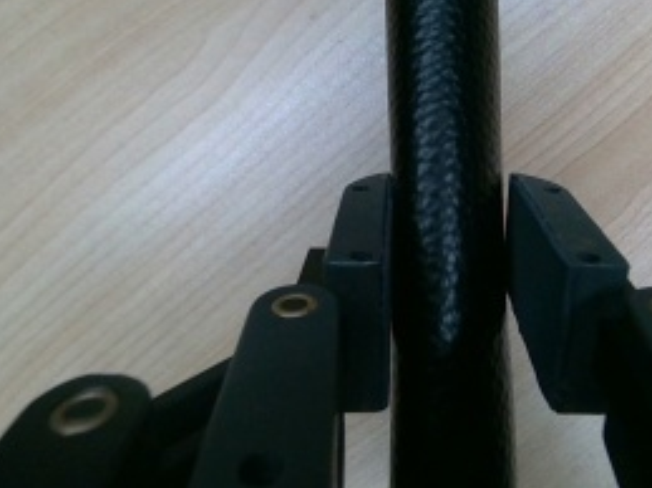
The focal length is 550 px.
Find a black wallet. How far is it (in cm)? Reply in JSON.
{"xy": [444, 76], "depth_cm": 10.1}
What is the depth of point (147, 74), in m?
0.20
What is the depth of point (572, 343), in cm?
7.8
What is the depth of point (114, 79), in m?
0.20
